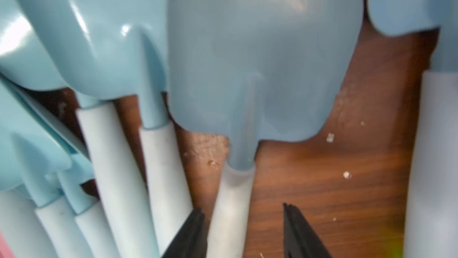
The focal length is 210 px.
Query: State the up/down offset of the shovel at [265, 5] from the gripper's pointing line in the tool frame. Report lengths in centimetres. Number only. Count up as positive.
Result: 8.2
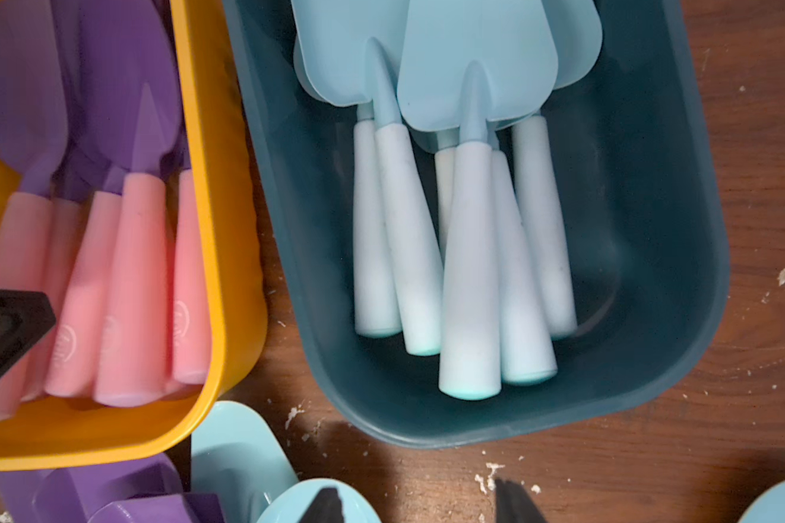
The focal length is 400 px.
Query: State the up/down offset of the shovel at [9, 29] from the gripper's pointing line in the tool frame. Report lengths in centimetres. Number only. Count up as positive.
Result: 10.6
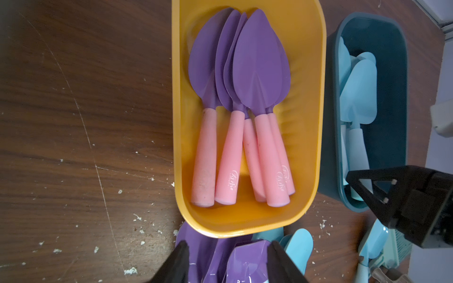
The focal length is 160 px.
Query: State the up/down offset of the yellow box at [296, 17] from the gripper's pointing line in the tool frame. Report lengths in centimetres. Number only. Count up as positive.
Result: 13.5
